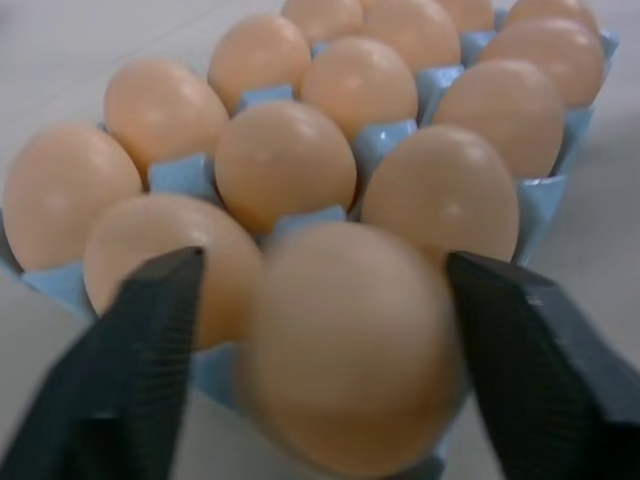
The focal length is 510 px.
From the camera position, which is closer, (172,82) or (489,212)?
(489,212)

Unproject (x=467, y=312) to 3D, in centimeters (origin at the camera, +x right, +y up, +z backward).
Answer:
(2.5, -1.3, -8.9)

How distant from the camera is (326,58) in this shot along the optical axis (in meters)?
0.17

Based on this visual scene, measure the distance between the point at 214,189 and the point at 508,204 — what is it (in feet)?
0.26

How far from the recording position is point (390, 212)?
0.401 ft

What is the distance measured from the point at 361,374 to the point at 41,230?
0.10 metres

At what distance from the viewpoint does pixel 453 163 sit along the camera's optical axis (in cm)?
11.8

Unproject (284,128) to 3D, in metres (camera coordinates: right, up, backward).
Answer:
(-0.010, 0.030, -0.137)

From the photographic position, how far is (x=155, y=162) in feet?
0.50

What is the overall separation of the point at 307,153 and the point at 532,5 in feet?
0.42

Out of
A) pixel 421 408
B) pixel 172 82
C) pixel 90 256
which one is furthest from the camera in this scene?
pixel 172 82

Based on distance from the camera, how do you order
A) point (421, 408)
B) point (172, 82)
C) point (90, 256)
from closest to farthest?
point (421, 408)
point (90, 256)
point (172, 82)

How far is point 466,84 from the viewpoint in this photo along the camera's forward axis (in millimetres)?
161

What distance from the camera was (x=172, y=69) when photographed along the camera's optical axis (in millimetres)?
164

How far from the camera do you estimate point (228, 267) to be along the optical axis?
0.11 meters

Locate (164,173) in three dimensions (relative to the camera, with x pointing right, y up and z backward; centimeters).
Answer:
(-4.6, 2.0, -14.9)

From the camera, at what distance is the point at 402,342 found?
84mm

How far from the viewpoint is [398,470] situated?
0.09 m

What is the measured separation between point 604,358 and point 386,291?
0.108ft

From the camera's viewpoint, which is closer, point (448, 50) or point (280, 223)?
point (280, 223)

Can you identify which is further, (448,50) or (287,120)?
(448,50)

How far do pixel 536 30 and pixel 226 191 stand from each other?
122 mm
